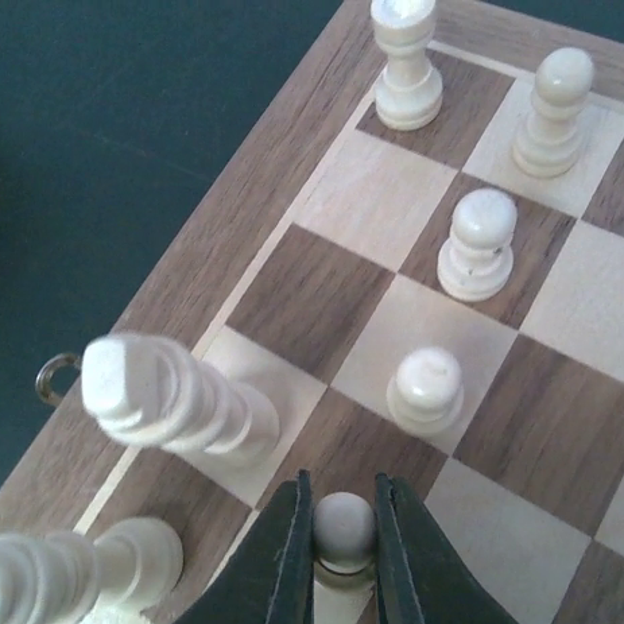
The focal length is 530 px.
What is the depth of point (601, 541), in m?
0.10
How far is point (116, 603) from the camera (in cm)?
9.5
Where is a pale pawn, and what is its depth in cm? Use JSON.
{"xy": [546, 144], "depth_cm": 11.6}
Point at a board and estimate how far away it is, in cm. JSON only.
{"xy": [595, 485], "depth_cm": 10.2}
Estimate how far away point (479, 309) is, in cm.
11.6
